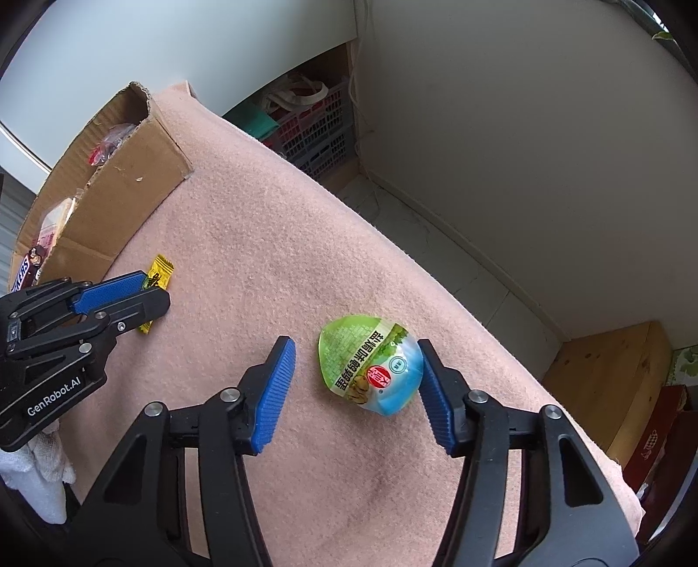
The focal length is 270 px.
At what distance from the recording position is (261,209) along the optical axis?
5.87 inches

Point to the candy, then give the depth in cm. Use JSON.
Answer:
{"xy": [159, 273], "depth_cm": 13.9}

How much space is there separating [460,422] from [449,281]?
825mm

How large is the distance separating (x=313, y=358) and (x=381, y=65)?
2.047 ft

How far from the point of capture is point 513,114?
346mm

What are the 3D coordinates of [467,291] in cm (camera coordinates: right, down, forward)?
(38.2, 5.0, 82.1)

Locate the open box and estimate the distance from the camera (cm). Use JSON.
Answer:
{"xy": [126, 192], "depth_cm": 12.7}

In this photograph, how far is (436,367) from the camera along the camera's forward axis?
92 mm

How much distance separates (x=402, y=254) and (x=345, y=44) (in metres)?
0.60

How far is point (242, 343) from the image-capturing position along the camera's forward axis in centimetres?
12.9

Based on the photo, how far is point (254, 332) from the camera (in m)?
0.13

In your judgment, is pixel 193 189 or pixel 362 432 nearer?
pixel 362 432

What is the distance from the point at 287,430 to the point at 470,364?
3.73 inches

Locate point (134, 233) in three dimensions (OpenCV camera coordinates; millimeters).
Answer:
(-166, -33, 156)

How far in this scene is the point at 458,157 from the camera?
553mm

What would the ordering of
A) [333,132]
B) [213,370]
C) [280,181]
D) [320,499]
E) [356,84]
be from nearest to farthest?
[320,499] → [213,370] → [280,181] → [356,84] → [333,132]

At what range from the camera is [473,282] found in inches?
32.51

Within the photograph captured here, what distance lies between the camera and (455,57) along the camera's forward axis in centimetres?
33.1

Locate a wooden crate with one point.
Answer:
[611, 383]

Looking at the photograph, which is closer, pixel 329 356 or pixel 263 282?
pixel 329 356
